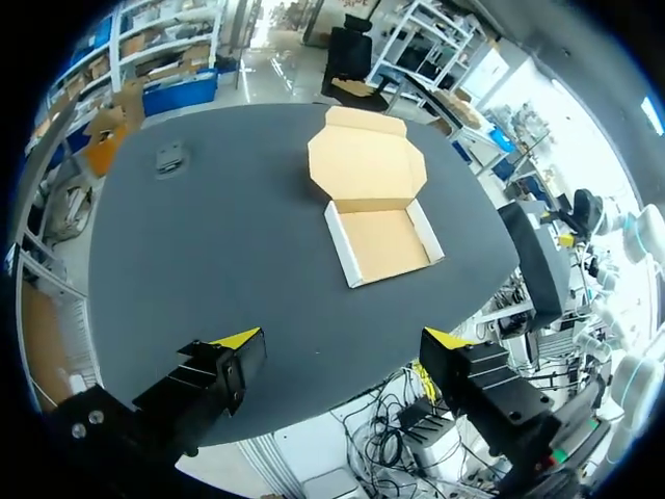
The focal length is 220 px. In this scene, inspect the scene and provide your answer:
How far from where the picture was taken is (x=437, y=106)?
1.210m

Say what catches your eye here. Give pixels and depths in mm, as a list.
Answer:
- box (379, 234): 410 mm

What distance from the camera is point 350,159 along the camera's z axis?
35.8 cm

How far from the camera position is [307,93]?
1.927m

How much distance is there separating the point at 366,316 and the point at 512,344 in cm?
170.2

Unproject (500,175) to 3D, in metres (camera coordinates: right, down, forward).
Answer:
(2.895, -1.505, 3.040)

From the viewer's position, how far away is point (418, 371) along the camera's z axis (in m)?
1.044

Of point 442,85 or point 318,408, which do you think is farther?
point 442,85

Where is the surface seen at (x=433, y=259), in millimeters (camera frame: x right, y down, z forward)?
(185, 5, 418)

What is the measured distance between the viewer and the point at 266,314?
0.284 meters

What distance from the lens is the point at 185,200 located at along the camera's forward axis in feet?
0.985

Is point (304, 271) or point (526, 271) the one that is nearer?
point (304, 271)

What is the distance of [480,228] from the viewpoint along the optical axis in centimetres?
57.6

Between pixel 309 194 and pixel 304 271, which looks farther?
pixel 309 194

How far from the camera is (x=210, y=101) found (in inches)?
55.95

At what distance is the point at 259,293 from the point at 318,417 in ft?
2.705

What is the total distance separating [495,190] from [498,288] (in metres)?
3.188

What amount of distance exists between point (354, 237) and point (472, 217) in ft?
1.412
